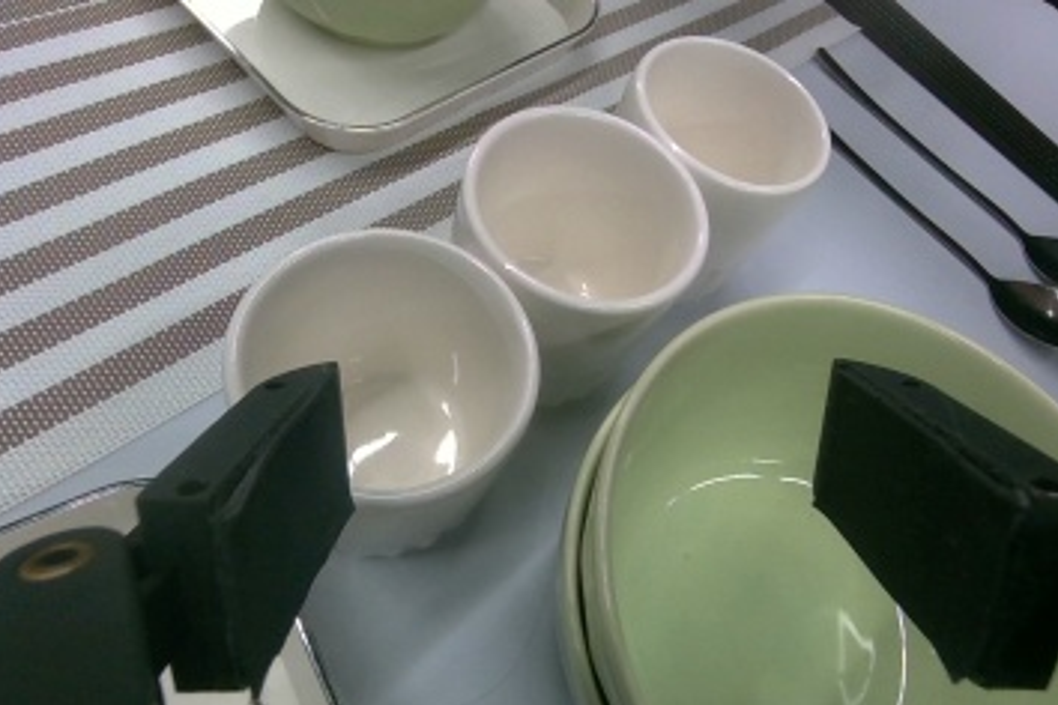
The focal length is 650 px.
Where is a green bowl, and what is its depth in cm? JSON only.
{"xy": [745, 622], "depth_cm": 16.6}
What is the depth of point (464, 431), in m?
0.19
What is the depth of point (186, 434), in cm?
18.1
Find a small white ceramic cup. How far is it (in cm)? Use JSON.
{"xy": [578, 216], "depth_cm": 20.3}
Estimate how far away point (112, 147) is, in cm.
21.5
